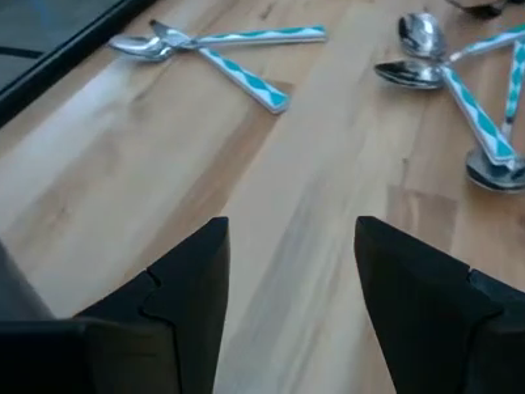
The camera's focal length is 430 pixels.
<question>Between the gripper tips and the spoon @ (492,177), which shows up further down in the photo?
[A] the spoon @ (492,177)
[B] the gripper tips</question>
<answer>B</answer>
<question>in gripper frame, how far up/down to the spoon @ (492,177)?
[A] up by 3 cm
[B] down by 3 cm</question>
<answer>B</answer>
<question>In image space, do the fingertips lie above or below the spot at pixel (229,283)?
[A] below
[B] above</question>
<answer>B</answer>
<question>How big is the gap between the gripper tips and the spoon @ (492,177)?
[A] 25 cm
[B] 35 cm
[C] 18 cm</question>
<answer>C</answer>
